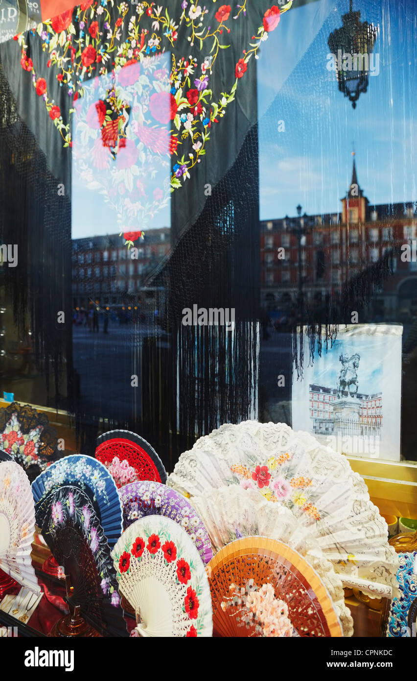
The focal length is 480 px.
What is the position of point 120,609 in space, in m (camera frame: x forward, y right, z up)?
(1.87, -0.34, -1.04)

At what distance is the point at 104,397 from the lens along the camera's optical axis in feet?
6.69

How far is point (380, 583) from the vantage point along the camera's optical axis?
1375mm

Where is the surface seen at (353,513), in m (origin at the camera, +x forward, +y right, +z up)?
(1.44, 0.43, -0.52)

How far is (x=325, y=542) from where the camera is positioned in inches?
57.4

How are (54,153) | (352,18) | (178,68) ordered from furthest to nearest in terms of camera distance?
(54,153) > (178,68) > (352,18)

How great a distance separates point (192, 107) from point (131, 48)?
1.35 ft

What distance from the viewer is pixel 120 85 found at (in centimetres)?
192

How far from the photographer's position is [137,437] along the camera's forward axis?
193 cm

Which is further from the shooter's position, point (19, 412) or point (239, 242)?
point (19, 412)

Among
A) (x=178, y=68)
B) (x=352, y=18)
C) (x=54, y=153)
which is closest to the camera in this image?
(x=352, y=18)

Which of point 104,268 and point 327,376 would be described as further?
point 104,268

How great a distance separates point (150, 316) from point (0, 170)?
45.8 inches

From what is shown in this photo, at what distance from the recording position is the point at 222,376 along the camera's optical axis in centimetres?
172

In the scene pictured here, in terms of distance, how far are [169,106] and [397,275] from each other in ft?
3.43

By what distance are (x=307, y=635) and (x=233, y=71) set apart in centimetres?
184

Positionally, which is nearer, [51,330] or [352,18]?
[352,18]

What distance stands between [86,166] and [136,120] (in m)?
0.31

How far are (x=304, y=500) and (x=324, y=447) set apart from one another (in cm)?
18

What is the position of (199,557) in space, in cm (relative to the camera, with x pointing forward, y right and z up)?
(163, -3, -74)

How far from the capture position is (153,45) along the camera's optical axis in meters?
1.82

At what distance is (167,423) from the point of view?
73.0 inches

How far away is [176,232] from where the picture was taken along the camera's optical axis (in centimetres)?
180
